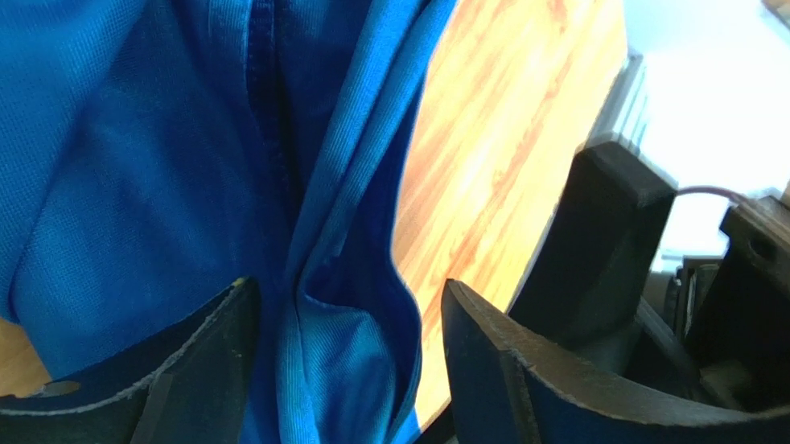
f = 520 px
How far past the fingertips, in the pointing direction, is the napkin @ (132, 150) (metres)? Tell me briefly. -> Roughly 0.008 metres ahead of the tips.
In image terms, is the napkin @ (132, 150) left of the end effector? -> yep
